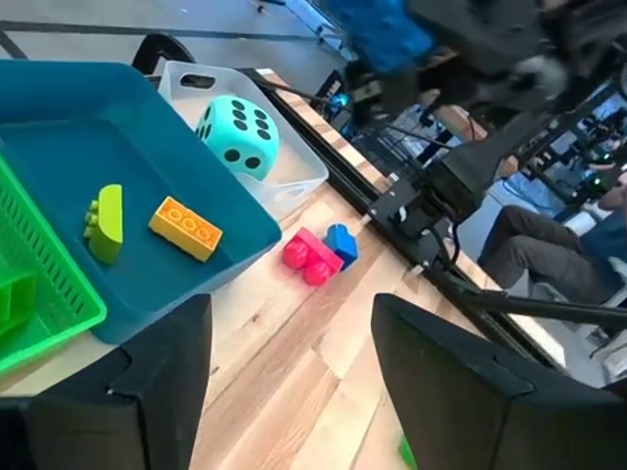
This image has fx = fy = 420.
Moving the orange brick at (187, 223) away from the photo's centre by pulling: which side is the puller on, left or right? left
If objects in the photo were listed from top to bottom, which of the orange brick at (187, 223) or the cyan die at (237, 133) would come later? the orange brick
